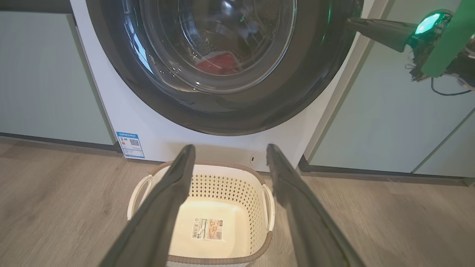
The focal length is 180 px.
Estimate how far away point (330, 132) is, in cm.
54.7
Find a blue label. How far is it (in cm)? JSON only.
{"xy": [130, 144], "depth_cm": 60.8}
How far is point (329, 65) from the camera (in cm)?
36.4
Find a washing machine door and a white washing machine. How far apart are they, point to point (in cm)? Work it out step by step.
Washing machine door: at (297, 85), depth ≈ 40.7 cm
White washing machine: at (122, 118), depth ≈ 53.7 cm
Difference in the image plane ≈ 47.8 cm
Depth difference = 53.7 - 40.7 = 13.0 cm
Total distance = √(difference in the image plane² + depth difference²) = √(47.8² + 13.0²) = 49.5 cm
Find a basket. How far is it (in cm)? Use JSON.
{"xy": [222, 185], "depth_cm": 55.2}
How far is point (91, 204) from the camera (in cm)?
54.8
